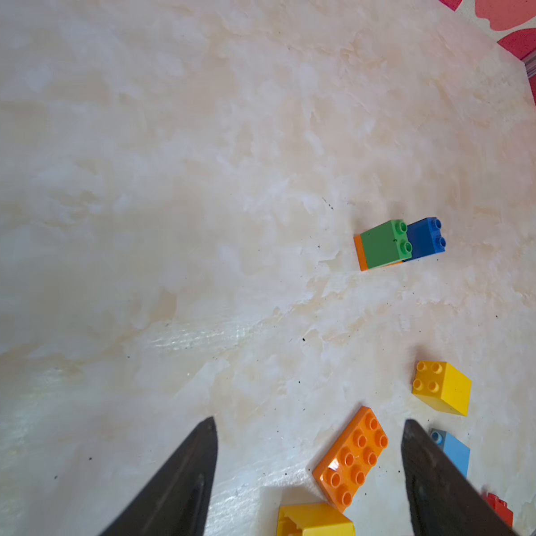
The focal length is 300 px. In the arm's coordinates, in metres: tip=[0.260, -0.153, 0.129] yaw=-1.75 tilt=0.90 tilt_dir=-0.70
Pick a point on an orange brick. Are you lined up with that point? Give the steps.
Orange brick: at (343, 467)
Spot straight below the gripper: (211, 392)
Gap right in the image: about 0.097 m
Gap up in the image: about -0.053 m
Image right, in the arm's axes = (cos(yaw), sin(yaw)) = (cos(-1.75), sin(-1.75)) = (-0.178, -0.984)
Image up, in the arm's axes = (-sin(yaw), cos(yaw)) = (0.984, -0.178)
Move = gap right * image right + gap up * image up = 0.097 * (-0.178, -0.984) + (-0.053) * (0.984, -0.178) = (-0.069, -0.086) m
Goal = tip + move = (0.260, -0.153) + (-0.069, -0.086) = (0.191, -0.239) m
Distance to move = sqrt((-0.069)^2 + (-0.086)^2) = 0.110 m
Lined up (within 0.02 m)? 0.110 >= 0.02, so no
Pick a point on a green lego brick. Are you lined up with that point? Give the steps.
Green lego brick: at (388, 248)
Spot straight below the gripper: (211, 392)
Gap right in the image: about 0.126 m
Gap up in the image: about 0.101 m
Image right, in the arm's axes = (cos(yaw), sin(yaw)) = (cos(-1.75), sin(-1.75)) = (-0.178, -0.984)
Image up, in the arm's axes = (-sin(yaw), cos(yaw)) = (0.984, -0.178)
Move = gap right * image right + gap up * image up = 0.126 * (-0.178, -0.984) + 0.101 * (0.984, -0.178) = (0.077, -0.142) m
Goal = tip + move = (0.260, -0.153) + (0.077, -0.142) = (0.337, -0.295) m
Distance to move = sqrt(0.077^2 + (-0.142)^2) = 0.162 m
Lined up (within 0.02 m)? 0.162 >= 0.02, so no
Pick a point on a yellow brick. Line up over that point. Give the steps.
Yellow brick: at (441, 386)
Spot straight below the gripper: (211, 392)
Gap right in the image: about 0.193 m
Gap up in the image: about -0.004 m
Image right, in the arm's axes = (cos(yaw), sin(yaw)) = (cos(-1.75), sin(-1.75)) = (-0.178, -0.984)
Image up, in the arm's axes = (-sin(yaw), cos(yaw)) = (0.984, -0.178)
Move = gap right * image right + gap up * image up = 0.193 * (-0.178, -0.984) + (-0.004) * (0.984, -0.178) = (-0.038, -0.189) m
Goal = tip + move = (0.260, -0.153) + (-0.038, -0.189) = (0.222, -0.342) m
Distance to move = sqrt((-0.038)^2 + (-0.189)^2) = 0.193 m
Lined up before moving (within 0.02 m)? 0.193 >= 0.02, so no
